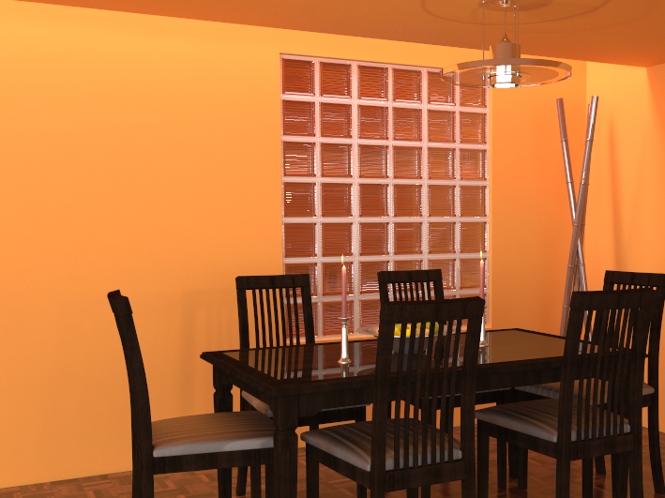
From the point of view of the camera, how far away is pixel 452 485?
10.1 feet

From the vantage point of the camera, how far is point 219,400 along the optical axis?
266cm

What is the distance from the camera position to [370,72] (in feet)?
12.4

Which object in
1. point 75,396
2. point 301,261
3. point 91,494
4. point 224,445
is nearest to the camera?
point 224,445

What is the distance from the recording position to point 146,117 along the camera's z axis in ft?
11.1

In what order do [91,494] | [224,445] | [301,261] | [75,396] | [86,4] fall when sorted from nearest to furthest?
[224,445] → [86,4] → [91,494] → [75,396] → [301,261]

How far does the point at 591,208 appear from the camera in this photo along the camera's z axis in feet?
13.9

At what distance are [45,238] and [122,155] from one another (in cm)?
44

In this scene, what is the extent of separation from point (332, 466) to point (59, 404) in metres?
1.49

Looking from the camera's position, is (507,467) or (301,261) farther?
(301,261)

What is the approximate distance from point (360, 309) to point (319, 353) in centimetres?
115

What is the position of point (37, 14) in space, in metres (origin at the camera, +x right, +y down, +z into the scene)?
(-1.10, -0.87, 3.21)

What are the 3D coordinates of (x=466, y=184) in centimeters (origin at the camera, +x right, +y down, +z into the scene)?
(65, -31, 399)

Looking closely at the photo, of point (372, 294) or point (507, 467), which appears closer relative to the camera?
point (507, 467)

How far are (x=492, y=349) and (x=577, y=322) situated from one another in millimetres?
508

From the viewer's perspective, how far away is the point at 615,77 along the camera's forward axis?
160 inches

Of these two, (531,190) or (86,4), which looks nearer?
(86,4)

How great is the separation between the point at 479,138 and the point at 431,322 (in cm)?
219

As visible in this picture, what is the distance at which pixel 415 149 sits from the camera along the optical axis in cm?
389

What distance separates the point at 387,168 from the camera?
3.83 m

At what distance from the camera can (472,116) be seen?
157 inches

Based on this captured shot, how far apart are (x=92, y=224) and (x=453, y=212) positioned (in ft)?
5.43

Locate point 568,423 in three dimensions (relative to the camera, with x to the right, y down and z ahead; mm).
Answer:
(650, 480, 2240)
